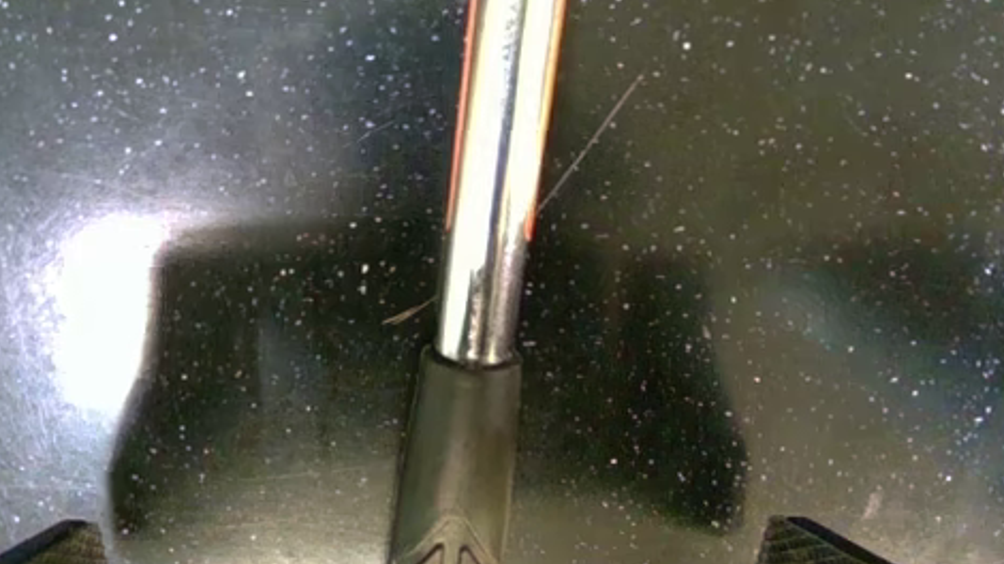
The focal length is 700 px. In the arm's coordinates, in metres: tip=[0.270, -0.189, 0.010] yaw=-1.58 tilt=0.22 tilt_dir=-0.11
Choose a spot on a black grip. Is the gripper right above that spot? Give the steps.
Black grip: at (443, 524)
Spot straight below the gripper: (436, 531)
Error right in the picture ≈ 0.001 m
Error up in the picture ≈ 0.004 m
Picture right, in the arm's axes = (cos(yaw), sin(yaw)) = (cos(-1.58), sin(-1.58)) = (-0.009, -1.000)
Picture up, in the arm's axes = (-sin(yaw), cos(yaw)) = (1.000, -0.009)
Move = error right * picture right + error up * picture up = 0.001 * (-0.009, -1.000) + 0.004 * (1.000, -0.009) = (0.004, -0.001) m
Target = tip + move = (0.270, -0.189) + (0.004, -0.001) = (0.274, -0.190) m
Distance to move = sqrt(0.004^2 + (-0.001)^2) = 0.004 m
Lined up (within 0.02 m)? 0.004 < 0.02, so yes
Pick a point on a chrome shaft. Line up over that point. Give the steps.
Chrome shaft: at (503, 118)
Spot straight below the gripper: (436, 531)
Error right in the picture ≈ 0.007 m
Error up in the picture ≈ 0.057 m
Picture right, in the arm's axes = (cos(yaw), sin(yaw)) = (cos(-1.58), sin(-1.58)) = (-0.009, -1.000)
Picture up, in the arm's axes = (-sin(yaw), cos(yaw)) = (1.000, -0.009)
Move = error right * picture right + error up * picture up = 0.007 * (-0.009, -1.000) + 0.057 * (1.000, -0.009) = (0.057, -0.008) m
Target = tip + move = (0.270, -0.189) + (0.057, -0.008) = (0.327, -0.197) m
Distance to move = sqrt(0.057^2 + (-0.008)^2) = 0.058 m
Lined up before the move (within 0.02 m)? 0.058 >= 0.02, so no
